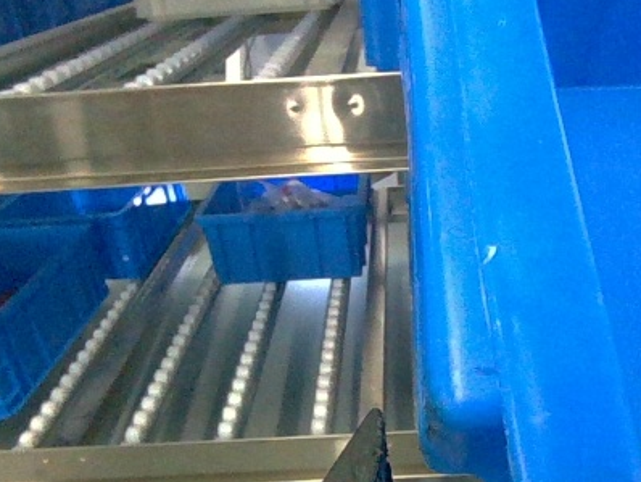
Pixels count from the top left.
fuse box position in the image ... fuse box not found
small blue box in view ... yes
